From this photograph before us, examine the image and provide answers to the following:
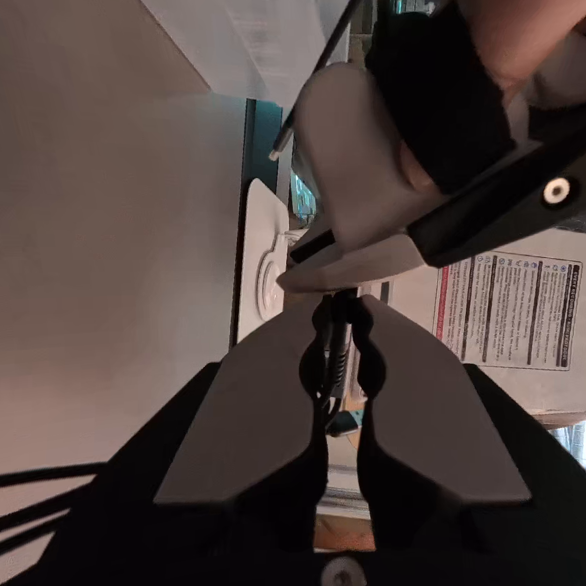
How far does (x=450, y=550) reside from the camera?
0.051 metres

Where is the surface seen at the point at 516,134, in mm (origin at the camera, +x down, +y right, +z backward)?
(-43, 61, -97)

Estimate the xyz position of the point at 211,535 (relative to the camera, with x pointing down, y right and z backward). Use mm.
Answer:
(39, -12, -60)

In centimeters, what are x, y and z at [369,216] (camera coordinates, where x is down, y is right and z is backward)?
(-2.2, 2.4, -11.2)

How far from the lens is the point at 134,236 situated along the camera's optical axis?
24.0cm

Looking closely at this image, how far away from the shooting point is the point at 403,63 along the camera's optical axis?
87 millimetres

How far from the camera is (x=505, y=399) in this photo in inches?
3.02

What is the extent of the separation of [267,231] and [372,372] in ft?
1.266

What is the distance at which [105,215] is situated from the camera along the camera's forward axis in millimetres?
217

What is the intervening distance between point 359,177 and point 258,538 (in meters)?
0.090

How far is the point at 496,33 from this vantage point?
7.5 cm

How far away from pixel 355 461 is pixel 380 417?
4.389m

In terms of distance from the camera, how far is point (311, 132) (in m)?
0.105

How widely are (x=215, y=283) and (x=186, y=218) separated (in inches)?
2.86

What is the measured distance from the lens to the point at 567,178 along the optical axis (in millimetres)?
83

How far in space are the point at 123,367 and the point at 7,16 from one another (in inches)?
6.39

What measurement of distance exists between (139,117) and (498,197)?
214mm

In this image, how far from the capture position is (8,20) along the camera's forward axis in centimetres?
16.5
